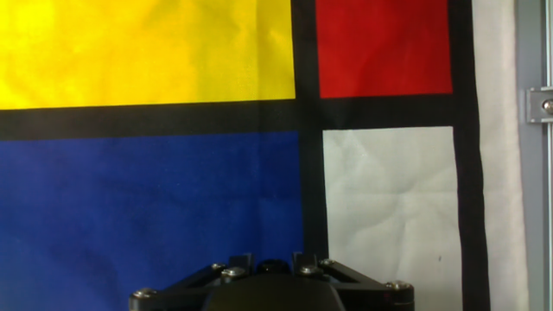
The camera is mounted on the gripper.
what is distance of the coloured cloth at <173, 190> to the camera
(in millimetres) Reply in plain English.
The coloured cloth at <173, 190> is at a depth of 324 mm.

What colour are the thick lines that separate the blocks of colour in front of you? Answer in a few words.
Black.

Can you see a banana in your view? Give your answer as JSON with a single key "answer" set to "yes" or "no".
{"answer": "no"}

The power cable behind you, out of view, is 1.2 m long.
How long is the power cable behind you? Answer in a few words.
1.2 m.

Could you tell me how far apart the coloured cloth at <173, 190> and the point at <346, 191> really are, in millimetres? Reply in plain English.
The distance from the coloured cloth at <173, 190> to the point at <346, 191> is 143 mm.

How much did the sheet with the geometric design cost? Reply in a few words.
Can't tell from the photo.

